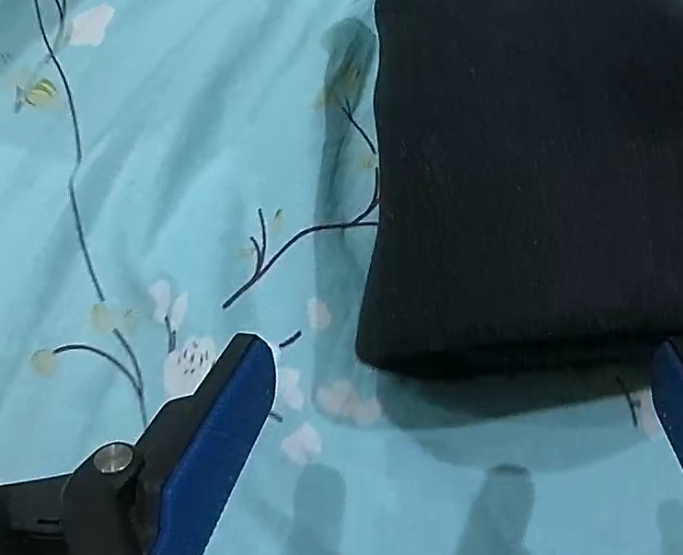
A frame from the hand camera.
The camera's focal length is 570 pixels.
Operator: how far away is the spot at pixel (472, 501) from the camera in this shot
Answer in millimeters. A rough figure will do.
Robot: About 146 millimetres
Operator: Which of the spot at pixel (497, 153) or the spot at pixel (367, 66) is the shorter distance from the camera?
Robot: The spot at pixel (497, 153)
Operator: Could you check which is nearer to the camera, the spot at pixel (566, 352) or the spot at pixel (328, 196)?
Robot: The spot at pixel (566, 352)
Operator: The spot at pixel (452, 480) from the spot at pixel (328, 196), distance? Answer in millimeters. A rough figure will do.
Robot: About 103 millimetres
